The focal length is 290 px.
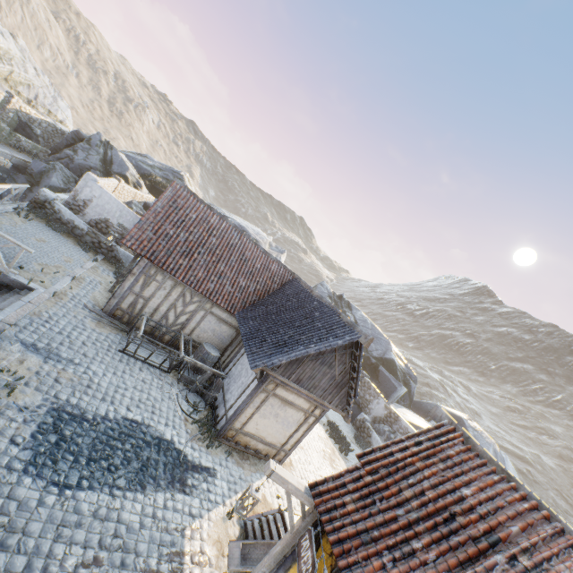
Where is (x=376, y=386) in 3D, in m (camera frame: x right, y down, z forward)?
(7.82, 8.68, 24.91)

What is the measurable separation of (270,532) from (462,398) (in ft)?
185

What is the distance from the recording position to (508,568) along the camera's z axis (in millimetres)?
4445

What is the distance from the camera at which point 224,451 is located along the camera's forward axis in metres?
9.68

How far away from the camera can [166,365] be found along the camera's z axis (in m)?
11.3

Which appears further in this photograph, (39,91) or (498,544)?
(39,91)

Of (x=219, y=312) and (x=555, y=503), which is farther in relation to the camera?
(x=555, y=503)

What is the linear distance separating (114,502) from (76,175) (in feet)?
79.7

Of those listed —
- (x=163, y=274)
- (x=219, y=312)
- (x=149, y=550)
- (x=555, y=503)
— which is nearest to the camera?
(x=149, y=550)

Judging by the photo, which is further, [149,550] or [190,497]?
[190,497]

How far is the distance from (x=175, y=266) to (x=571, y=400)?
311ft

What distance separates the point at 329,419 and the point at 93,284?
15.7 m

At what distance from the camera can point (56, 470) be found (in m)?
5.89

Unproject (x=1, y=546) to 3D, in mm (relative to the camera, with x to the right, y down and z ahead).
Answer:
(-4491, 4096, 4512)

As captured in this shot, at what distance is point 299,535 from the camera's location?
5965 mm

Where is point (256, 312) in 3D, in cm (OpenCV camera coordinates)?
(-134, 114, 1284)

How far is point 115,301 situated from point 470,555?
1254cm

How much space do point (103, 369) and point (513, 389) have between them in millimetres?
89312

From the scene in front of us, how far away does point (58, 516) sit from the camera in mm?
5305

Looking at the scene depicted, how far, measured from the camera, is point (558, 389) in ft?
230

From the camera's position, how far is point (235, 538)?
7336mm

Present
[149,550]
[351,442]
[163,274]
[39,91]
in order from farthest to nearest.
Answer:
[39,91] > [351,442] > [163,274] > [149,550]

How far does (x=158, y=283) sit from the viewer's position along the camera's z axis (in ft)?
38.4
